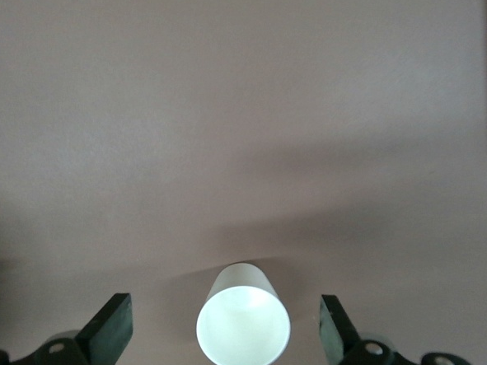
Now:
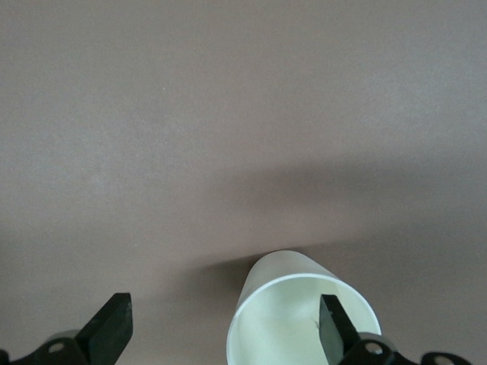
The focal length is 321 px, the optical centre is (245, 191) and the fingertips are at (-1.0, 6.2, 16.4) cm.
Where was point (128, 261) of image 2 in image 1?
[131, 271]
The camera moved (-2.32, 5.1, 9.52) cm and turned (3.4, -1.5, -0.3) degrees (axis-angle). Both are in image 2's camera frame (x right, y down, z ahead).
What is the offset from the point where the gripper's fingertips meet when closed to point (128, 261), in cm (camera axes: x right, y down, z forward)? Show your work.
In image 1: (131, 271)
Lens distortion: small
Without the rotation = (131, 271) rotated by (-3.4, 1.5, 0.3) degrees = (138, 290)
Disparity in y = 290 - 261 = 29 px
Pixels from centre = 290 - 191 = 99 px
Depth = (focal length * move down - pixels from centre * move ahead) / disparity = (321 * 5.1 - 99 * 9.52) / 29 = (1637.1 - 942.48) / 29 = 694.62 / 29 = 24.0 cm
Right of the camera = (x - centre x) * depth / focal length = (128 - 245) * 24.0 / 321 = -8.7 cm
Down from the camera = (y - centre y) * depth / focal length = (261 - 191) * 24.0 / 321 = 5.2 cm
From the fingertips = (right, down, depth) - fingertips = (-8.7, 5.2, 24.0) - (-1.0, 6.2, 16.4) = (-7.7, -1.0, 7.6) cm
Between the fingers? no
